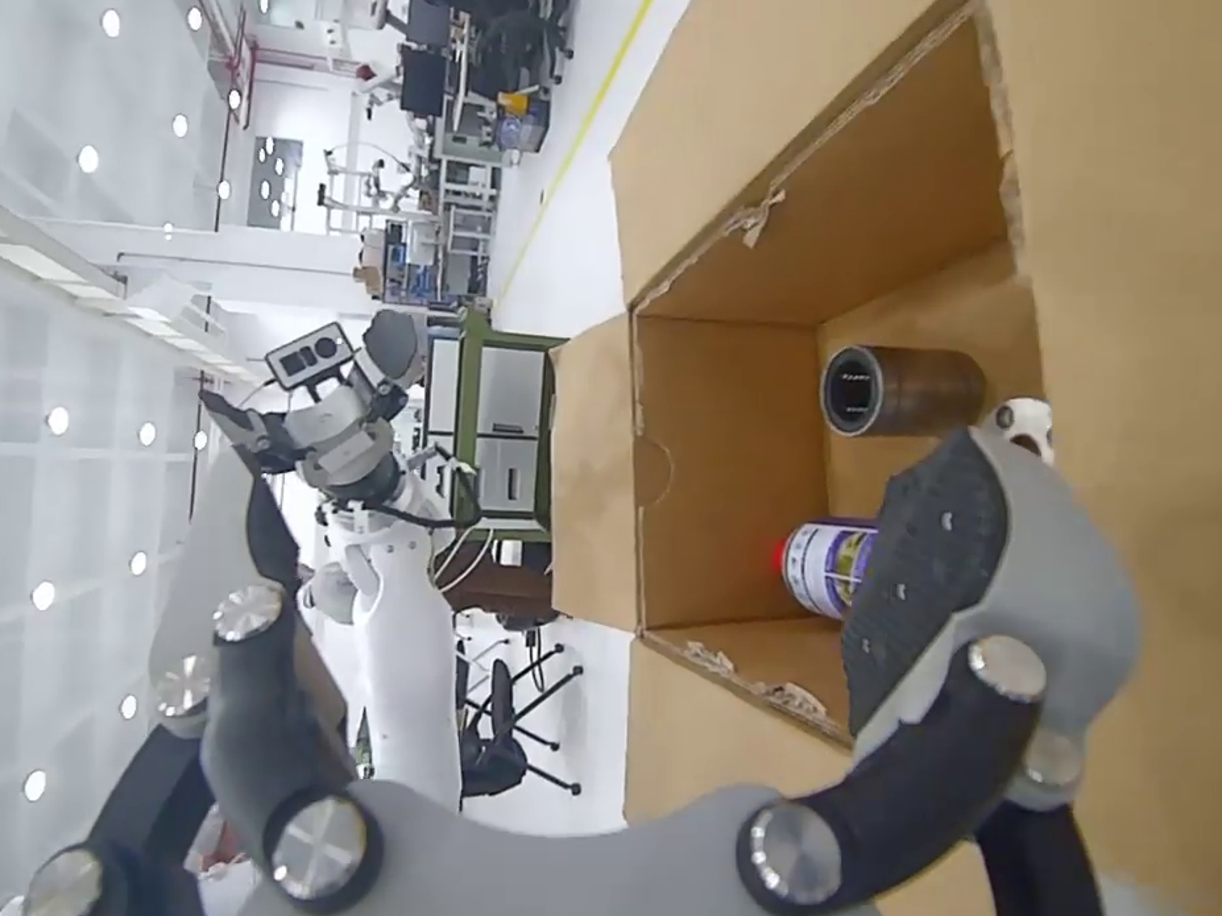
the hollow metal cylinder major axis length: 87 mm
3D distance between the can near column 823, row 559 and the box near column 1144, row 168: 290 mm
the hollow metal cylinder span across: 47 mm
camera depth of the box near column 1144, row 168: 125 mm
